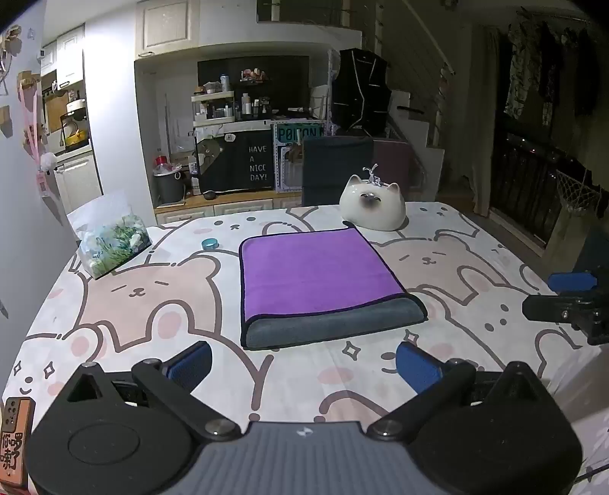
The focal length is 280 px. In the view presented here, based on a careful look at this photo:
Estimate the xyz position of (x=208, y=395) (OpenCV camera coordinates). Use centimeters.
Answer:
(-12.5, 15.4, 33.8)

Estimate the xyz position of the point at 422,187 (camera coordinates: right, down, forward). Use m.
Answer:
(1.153, -0.876, 2.490)

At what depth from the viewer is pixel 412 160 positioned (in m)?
2.291

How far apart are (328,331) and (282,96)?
238.1 centimetres

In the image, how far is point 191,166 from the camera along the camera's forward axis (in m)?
2.166

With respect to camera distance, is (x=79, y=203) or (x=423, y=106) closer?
(x=79, y=203)

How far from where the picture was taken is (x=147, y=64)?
4.884 feet

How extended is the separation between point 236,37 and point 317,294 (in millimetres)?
1994

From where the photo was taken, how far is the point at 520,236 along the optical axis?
229.1 centimetres

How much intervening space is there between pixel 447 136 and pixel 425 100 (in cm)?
74.5

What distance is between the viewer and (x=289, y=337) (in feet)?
1.350

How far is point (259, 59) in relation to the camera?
184.8cm

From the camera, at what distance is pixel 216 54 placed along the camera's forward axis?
167.6 centimetres

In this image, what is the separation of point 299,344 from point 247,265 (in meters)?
0.223

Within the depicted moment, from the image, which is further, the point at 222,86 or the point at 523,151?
the point at 523,151

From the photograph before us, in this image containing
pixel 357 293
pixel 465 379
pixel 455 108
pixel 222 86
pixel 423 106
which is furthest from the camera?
pixel 455 108

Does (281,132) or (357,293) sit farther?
(281,132)

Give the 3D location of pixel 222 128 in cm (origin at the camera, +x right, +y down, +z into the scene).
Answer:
(-62.9, -115.9, 191.5)

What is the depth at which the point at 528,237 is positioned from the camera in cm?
219.4

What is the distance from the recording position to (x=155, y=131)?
194.9 centimetres

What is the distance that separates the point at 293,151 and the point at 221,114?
65.5cm

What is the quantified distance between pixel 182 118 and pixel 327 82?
4.202ft

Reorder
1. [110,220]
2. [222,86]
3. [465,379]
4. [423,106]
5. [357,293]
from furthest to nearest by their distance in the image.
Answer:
[423,106]
[222,86]
[110,220]
[357,293]
[465,379]
